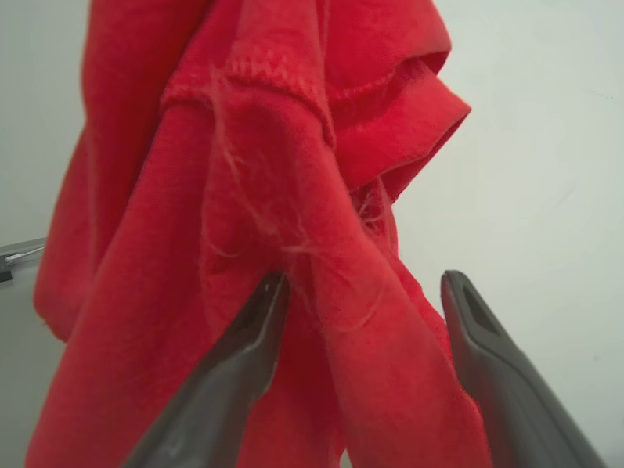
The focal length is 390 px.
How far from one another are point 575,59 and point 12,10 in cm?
70.4

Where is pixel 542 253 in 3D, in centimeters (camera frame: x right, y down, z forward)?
(33.7, 2.5, 50.7)

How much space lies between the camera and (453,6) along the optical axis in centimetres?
54.6

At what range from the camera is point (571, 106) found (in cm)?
45.4

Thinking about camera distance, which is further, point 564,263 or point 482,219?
point 482,219

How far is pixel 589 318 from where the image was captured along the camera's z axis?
471 mm

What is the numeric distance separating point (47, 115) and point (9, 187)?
0.119 metres

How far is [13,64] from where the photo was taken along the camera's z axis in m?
0.558

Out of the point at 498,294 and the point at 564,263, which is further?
the point at 498,294

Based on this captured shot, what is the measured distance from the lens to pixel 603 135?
1.418 ft

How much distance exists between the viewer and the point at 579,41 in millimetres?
436

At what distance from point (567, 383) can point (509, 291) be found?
16.8 cm

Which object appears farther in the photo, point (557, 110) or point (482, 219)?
point (482, 219)

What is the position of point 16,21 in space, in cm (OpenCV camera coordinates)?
(-36.5, -26.3, 54.2)

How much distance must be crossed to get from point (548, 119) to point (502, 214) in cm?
14.3

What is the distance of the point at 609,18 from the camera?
0.409 meters

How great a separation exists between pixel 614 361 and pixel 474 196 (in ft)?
1.040

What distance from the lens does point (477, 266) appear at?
1.917 feet

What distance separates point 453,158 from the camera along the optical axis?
586 millimetres

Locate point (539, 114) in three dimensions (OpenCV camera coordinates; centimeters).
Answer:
(30.7, -16.5, 48.5)

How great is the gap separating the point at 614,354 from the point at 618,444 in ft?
0.492
